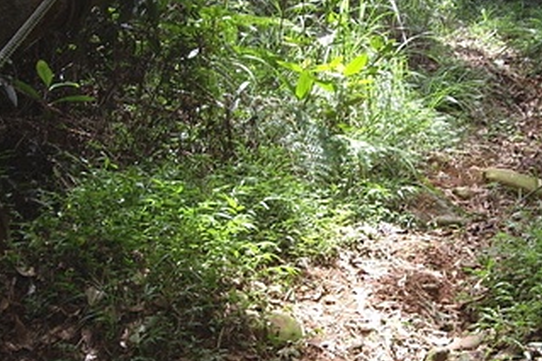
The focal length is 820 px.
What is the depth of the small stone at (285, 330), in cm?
354.2
